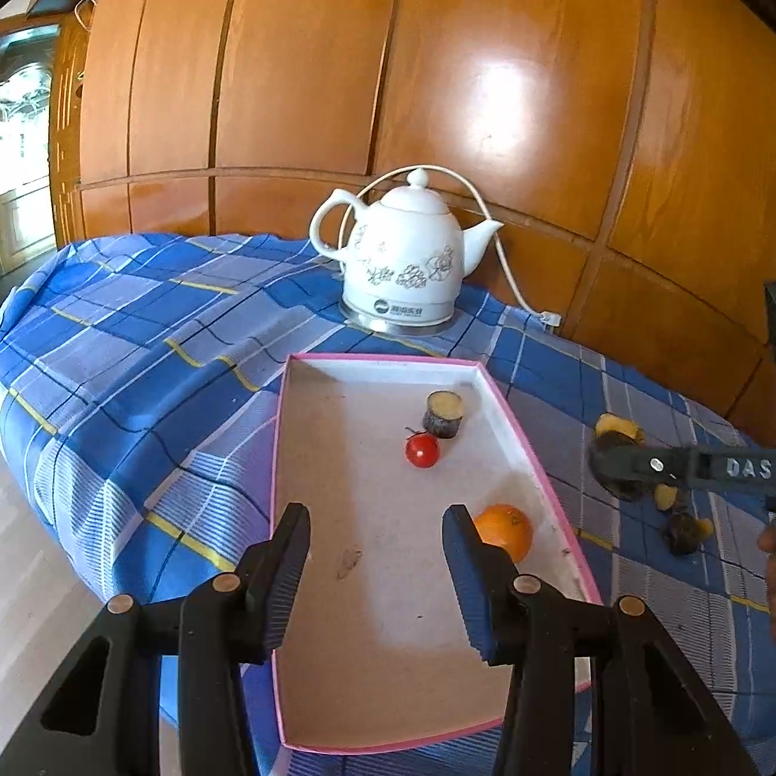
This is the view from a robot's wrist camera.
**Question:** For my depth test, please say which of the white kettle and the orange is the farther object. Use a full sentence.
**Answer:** Comparing the white kettle with the orange, the object at greater depth is the white kettle.

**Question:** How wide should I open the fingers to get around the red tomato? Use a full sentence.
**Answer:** In reality, the red tomato is 1.1 in wide.

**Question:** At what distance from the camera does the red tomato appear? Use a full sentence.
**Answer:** The red tomato is at a depth of 10.4 in.

